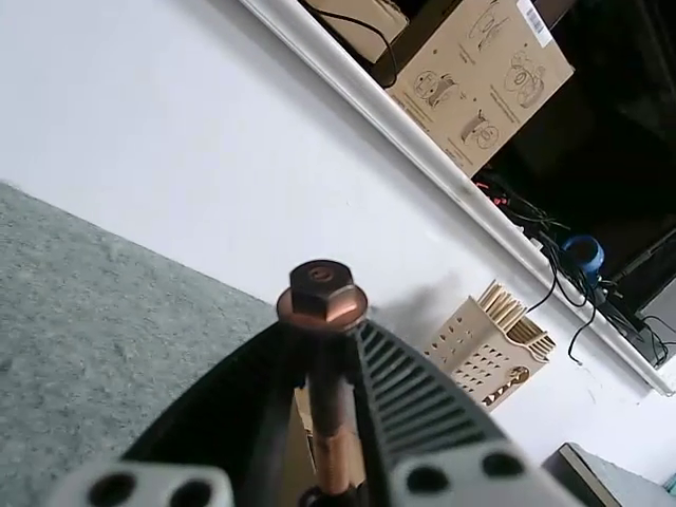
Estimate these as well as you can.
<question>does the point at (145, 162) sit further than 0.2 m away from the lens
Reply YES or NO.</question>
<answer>YES</answer>
